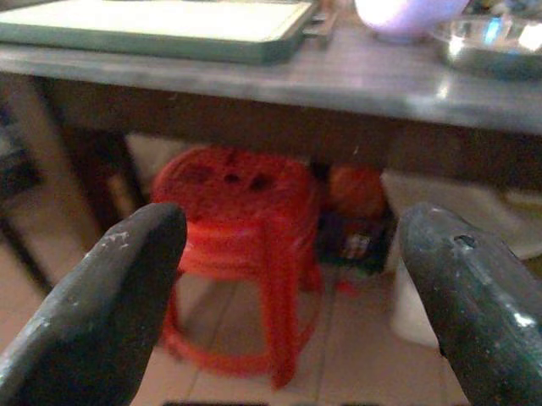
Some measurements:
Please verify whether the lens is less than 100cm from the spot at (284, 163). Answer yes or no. yes
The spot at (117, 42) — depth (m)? Its depth is about 0.343m.
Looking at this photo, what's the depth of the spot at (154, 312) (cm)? 7.6cm from the camera.
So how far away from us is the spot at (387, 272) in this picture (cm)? It's about 101.2cm away.
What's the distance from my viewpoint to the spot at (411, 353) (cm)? It's about 84.8cm away.
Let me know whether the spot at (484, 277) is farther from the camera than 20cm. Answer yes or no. no
